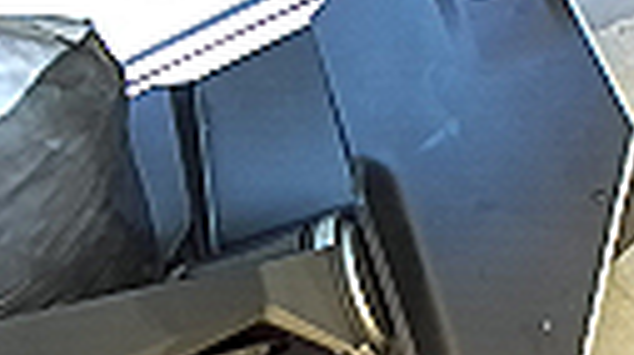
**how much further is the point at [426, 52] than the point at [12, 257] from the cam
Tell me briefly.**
0.191 m farther.

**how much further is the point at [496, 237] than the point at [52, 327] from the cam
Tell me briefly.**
0.227 m farther.

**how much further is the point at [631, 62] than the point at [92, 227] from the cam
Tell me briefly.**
0.308 m farther.

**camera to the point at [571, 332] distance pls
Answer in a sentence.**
The camera is 0.331 m from the point at [571, 332].

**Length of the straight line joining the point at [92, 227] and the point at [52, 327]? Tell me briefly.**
Around 0.150 m, point to point.

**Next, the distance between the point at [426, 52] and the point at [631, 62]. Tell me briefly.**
0.348 m or so.

